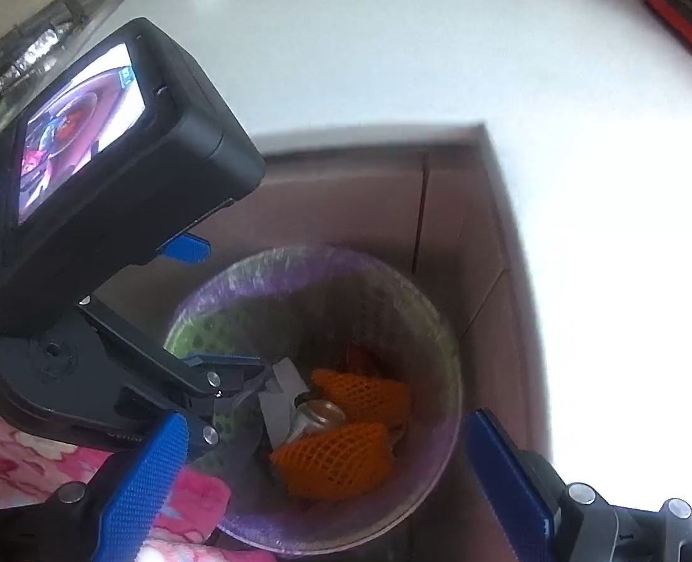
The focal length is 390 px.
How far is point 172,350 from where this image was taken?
0.327 m

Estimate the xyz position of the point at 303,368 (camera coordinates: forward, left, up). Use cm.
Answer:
(49.7, 5.5, -11.4)

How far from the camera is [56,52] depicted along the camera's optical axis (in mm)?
374

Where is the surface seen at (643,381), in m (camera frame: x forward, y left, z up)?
(0.137, -0.140, -0.043)

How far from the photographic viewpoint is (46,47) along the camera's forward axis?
1.212ft

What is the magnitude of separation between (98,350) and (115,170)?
0.223ft

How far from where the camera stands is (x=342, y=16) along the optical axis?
0.913ft

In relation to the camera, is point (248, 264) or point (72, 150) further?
point (248, 264)

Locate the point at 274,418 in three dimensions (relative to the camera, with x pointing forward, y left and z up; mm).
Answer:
(465, 90, -174)

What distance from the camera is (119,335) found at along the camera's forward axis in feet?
0.379

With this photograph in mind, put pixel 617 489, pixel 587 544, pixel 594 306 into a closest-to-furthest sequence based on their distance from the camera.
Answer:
pixel 587 544
pixel 617 489
pixel 594 306

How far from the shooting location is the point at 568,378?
143 millimetres

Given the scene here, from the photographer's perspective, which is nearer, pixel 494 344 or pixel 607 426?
pixel 607 426

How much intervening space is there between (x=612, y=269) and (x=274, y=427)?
42.0 centimetres

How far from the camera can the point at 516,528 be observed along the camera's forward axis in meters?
0.070

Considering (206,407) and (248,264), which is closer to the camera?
(206,407)

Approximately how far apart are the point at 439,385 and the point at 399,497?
97mm

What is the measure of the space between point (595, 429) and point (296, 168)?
0.809 ft

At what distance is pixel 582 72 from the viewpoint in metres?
0.231

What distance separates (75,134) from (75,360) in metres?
0.063

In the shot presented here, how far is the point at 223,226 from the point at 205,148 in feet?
0.878

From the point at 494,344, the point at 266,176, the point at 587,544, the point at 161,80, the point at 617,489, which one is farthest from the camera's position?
the point at 266,176

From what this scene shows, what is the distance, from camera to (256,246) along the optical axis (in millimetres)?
357
